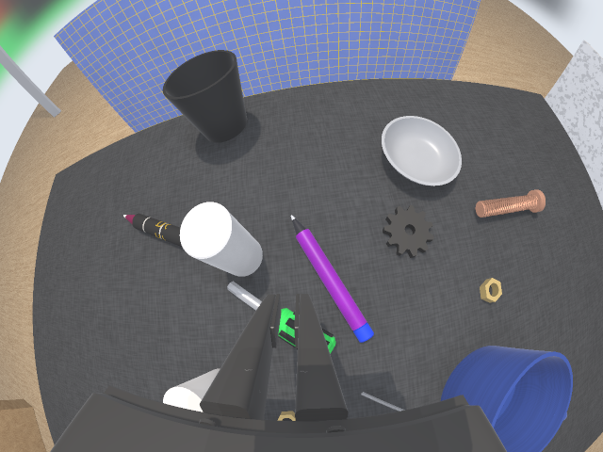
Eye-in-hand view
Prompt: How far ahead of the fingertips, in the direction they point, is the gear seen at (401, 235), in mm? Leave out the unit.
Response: 68

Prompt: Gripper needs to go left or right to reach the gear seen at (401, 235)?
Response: right

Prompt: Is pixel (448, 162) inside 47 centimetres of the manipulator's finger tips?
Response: Yes.

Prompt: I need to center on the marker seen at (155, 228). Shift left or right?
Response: left

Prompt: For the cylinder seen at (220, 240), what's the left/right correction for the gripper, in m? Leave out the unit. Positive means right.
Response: -0.040

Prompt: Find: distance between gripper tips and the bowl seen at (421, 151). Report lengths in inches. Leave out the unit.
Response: 7.9

